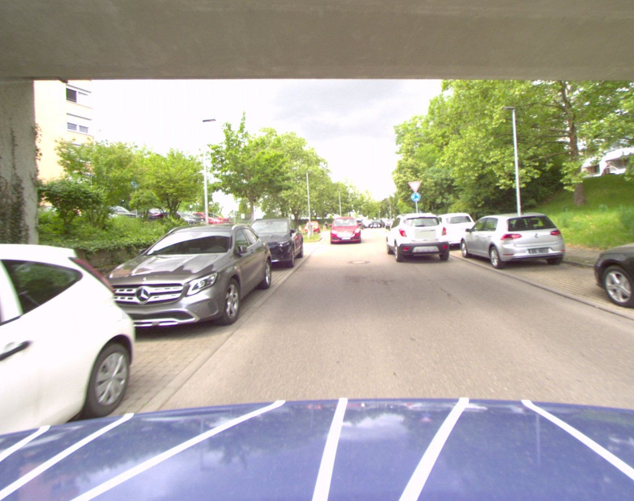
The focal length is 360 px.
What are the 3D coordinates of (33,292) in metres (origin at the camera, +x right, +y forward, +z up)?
(-1.92, 2.66, -0.28)

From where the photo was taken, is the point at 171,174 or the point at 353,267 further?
the point at 171,174

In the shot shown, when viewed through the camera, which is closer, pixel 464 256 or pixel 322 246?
pixel 464 256

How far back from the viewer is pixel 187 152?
18.3 meters

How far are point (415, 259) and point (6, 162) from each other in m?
10.5

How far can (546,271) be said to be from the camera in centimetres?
903

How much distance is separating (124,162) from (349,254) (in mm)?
9403

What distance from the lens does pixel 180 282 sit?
5.01 m

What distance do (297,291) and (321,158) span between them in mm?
64609

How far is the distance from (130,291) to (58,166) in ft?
33.4

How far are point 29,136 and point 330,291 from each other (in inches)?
307

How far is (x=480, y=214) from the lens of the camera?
26.5 meters

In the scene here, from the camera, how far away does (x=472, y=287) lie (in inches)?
316

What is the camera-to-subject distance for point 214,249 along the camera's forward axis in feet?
26.4

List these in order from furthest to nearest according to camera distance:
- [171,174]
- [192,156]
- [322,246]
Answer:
[322,246] → [192,156] → [171,174]

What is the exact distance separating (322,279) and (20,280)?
773cm

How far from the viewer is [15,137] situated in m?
8.18

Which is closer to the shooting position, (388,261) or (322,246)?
(388,261)

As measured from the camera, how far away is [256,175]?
2731cm

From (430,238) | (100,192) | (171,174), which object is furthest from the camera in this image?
(171,174)

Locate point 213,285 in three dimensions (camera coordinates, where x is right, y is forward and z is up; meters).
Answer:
(-1.41, 5.18, -0.47)

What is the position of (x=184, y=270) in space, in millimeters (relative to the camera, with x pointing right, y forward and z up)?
(-1874, 5384, -277)

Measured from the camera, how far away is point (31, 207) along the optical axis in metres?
8.64
